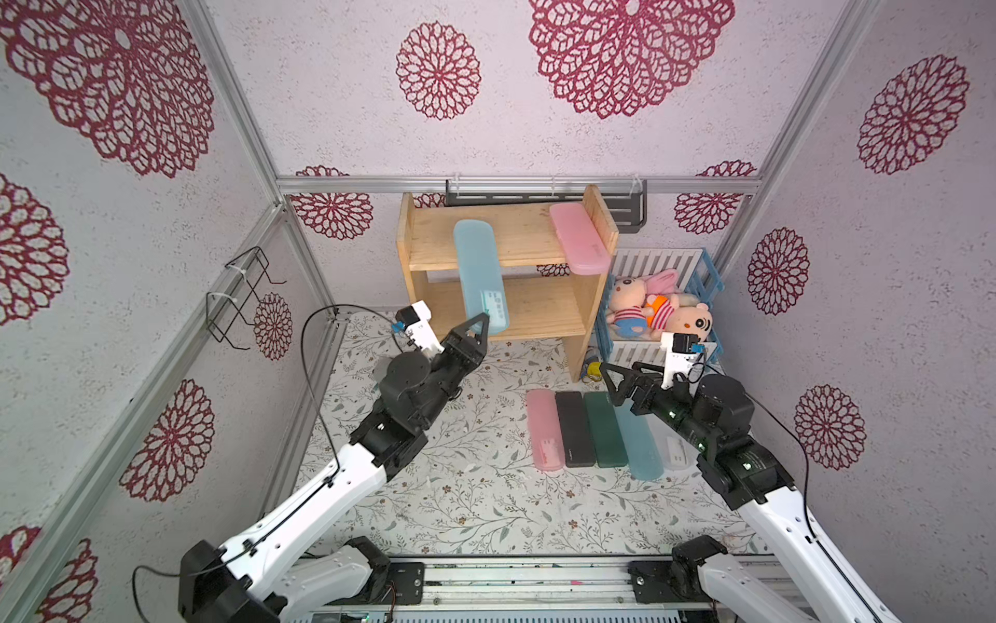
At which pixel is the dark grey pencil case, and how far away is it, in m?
(579, 446), 0.932 m
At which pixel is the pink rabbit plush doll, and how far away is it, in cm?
(629, 296), 107.0 cm
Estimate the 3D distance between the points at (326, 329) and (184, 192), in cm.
60.9
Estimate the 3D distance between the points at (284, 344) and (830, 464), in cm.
129.3
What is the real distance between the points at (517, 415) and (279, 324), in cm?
66.3
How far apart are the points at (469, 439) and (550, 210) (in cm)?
56.8
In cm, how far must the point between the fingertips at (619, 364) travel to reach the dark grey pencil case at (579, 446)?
30.7
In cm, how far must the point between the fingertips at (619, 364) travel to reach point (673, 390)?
11.8
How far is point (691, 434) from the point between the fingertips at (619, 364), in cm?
18.0
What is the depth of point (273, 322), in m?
0.981
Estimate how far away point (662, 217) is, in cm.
105.6
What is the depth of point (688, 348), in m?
0.590
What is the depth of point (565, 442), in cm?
93.2
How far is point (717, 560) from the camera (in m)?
0.638
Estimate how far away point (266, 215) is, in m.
0.932
